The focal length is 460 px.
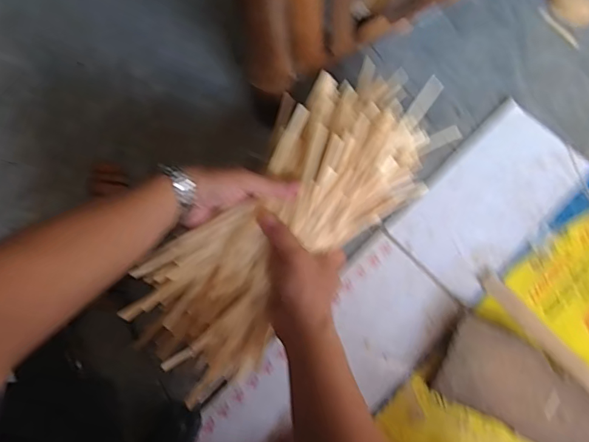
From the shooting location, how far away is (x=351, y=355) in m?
0.586

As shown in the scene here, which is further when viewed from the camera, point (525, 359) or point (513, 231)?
point (513, 231)

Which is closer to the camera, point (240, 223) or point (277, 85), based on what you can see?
point (240, 223)

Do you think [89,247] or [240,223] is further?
[240,223]

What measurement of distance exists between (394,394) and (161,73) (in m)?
0.570

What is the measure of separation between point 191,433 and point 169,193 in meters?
0.299

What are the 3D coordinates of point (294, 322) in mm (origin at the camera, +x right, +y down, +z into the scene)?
(0, 98, 446)

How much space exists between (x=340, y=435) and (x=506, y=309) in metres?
0.344

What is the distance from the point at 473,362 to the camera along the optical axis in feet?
1.810

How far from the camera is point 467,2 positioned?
0.734 meters

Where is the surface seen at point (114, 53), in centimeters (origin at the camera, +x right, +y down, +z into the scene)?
(-28.2, -26.3, 72.4)

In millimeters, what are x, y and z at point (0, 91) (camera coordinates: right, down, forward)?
(-437, -193, 688)

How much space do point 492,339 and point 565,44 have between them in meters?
0.472

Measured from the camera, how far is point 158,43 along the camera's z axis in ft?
2.397

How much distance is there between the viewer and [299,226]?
1.668 ft

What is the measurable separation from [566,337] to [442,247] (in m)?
0.189

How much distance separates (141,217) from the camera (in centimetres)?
43.1

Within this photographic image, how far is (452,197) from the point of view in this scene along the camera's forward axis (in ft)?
2.082

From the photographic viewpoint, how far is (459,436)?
0.549 metres

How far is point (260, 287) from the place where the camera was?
502mm

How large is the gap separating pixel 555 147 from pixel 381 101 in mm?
271

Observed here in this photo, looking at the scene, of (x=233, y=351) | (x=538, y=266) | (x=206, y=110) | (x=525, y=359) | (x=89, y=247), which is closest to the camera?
(x=89, y=247)

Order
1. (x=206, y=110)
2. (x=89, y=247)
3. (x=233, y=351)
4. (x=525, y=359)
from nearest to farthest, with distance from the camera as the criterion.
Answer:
1. (x=89, y=247)
2. (x=233, y=351)
3. (x=525, y=359)
4. (x=206, y=110)
